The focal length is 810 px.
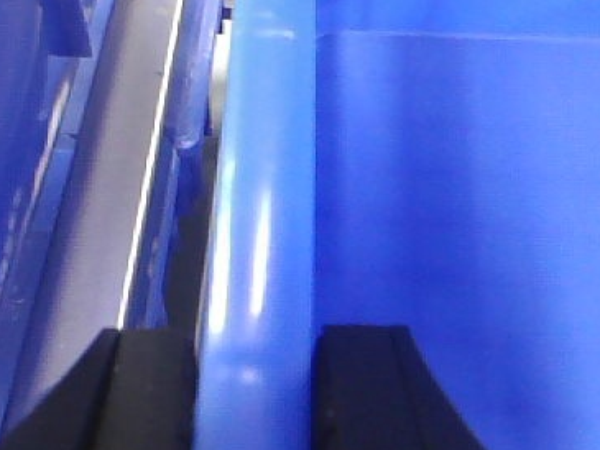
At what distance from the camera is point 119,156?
13.74 inches

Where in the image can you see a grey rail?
(152, 82)

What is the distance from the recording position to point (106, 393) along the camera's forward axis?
0.318 feet

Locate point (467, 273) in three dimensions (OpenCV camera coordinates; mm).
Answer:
(60, 17, 300)

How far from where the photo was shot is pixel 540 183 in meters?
0.318

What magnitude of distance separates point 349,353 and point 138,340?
0.090 ft

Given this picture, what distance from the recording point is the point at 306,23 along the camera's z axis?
15.0 centimetres

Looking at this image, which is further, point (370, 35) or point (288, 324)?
point (370, 35)

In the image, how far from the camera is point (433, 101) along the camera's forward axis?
12.98 inches

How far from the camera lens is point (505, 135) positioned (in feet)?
1.063

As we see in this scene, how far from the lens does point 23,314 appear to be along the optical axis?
0.309 metres

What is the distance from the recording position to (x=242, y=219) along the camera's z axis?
0.417 feet

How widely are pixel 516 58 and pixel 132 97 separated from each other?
16.9 centimetres

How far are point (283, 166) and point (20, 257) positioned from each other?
0.219 metres

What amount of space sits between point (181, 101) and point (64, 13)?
2.63 inches

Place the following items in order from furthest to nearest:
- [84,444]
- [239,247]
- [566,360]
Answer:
1. [566,360]
2. [239,247]
3. [84,444]

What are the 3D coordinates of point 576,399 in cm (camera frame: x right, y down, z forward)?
(8.9, 5.6, 28.1)

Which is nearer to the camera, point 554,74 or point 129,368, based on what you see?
point 129,368
